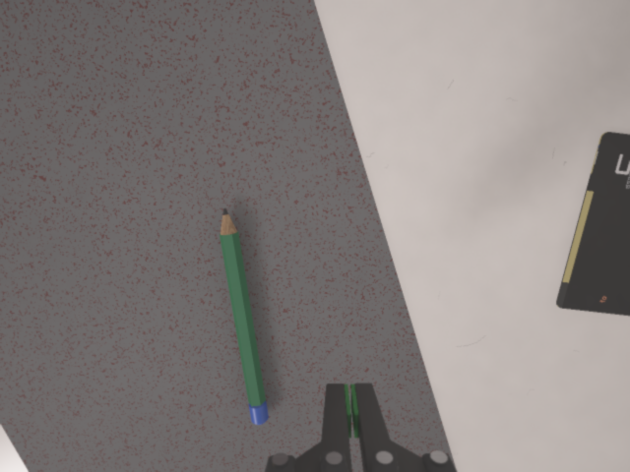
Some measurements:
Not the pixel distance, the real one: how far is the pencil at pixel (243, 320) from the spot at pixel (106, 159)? Taking depth into account, the pencil at pixel (243, 320) and the spot at pixel (106, 159) are 9.7 cm apart.
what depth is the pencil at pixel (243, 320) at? The distance between the lens and the pencil at pixel (243, 320) is 19.2 cm.
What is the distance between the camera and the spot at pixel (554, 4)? The z-distance from the camera to the spot at pixel (554, 4) is 17.1 cm.
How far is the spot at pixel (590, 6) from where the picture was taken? The image puts the spot at pixel (590, 6) at a depth of 17.1 cm.
